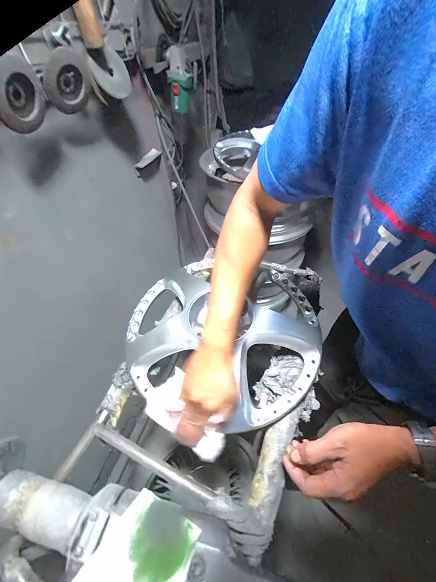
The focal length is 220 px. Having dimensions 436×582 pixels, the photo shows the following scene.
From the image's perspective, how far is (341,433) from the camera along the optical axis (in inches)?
11.16

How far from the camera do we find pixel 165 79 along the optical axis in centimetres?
65.1

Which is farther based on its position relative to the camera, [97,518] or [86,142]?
[86,142]

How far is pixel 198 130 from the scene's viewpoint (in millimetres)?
933

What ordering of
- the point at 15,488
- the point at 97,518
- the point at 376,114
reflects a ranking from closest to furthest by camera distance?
the point at 376,114 → the point at 97,518 → the point at 15,488

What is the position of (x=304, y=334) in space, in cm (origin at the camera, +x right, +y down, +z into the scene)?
(17.4, 8.8, 45.2)

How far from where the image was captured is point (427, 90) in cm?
14.7

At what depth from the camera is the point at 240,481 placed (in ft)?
2.243

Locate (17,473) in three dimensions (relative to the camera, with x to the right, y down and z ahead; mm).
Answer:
(-290, 264, 325)

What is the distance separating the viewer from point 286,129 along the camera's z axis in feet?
0.778

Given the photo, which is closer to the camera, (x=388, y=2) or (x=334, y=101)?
(x=388, y=2)

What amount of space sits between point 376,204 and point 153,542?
0.438 metres

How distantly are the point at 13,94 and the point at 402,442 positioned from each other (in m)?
0.690

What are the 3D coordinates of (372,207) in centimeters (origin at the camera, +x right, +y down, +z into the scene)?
(14.3, -7.8, 20.8)

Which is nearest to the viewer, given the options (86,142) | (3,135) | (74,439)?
(3,135)

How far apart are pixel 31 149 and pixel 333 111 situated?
0.490m

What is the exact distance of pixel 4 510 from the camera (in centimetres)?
29.6

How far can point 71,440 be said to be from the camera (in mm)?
637

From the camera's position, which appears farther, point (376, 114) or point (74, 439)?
point (74, 439)

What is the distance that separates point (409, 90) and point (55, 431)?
0.914m

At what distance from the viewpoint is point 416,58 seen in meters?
0.145

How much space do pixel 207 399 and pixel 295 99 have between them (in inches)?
14.64

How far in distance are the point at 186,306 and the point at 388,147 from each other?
41.4cm
